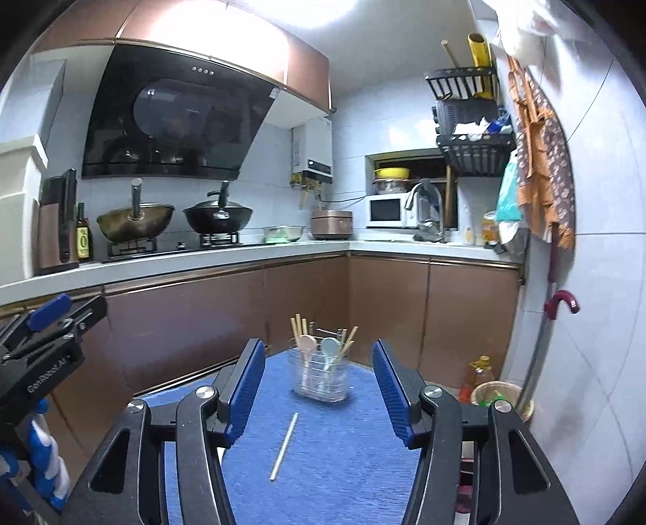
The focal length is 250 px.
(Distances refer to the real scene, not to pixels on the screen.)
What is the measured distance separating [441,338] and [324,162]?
1.456 m

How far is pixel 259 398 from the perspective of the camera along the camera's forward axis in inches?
21.55

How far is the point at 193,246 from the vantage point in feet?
3.915

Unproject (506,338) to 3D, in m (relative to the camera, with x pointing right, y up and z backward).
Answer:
(0.865, -0.264, -0.880)

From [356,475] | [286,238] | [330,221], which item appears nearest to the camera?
[356,475]

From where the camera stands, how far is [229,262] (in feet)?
2.493

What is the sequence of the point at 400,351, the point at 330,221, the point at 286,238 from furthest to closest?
the point at 330,221, the point at 286,238, the point at 400,351

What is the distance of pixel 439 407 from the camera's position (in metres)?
0.070

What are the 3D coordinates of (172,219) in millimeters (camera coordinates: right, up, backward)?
(-746, 312, -1081)

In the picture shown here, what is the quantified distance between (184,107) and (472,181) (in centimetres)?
165.7

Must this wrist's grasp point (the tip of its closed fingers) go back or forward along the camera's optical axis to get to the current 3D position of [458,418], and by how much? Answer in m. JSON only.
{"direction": "back", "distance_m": 0.067}

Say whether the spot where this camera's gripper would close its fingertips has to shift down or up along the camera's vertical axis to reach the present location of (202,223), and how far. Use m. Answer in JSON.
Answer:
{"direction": "up", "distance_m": 0.274}

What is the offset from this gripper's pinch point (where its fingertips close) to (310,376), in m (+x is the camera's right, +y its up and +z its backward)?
(-0.020, -0.181, -0.408)

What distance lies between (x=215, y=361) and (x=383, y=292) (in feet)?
2.857

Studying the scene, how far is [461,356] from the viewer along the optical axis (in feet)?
3.380

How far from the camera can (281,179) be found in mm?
1629

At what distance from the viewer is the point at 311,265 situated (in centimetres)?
110.8

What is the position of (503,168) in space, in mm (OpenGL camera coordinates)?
(1047, 642, -1011)

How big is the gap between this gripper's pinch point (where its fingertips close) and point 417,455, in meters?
0.400

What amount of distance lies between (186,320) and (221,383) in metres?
0.681

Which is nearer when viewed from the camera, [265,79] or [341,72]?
[265,79]

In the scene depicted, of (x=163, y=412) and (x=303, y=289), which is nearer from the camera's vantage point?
(x=163, y=412)

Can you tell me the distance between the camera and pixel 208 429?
0.065 metres

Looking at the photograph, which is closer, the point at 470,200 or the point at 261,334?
the point at 261,334

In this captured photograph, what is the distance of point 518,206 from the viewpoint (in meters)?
0.591

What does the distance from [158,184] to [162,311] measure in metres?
0.773

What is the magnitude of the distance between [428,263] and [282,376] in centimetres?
82.9
